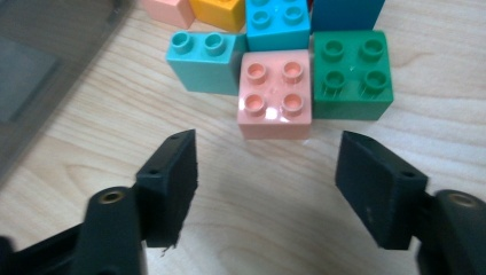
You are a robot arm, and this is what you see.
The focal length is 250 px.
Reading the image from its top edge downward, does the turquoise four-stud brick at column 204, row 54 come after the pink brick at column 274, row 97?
no
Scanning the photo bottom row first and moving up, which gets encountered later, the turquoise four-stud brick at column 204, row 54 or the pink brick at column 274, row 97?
the turquoise four-stud brick
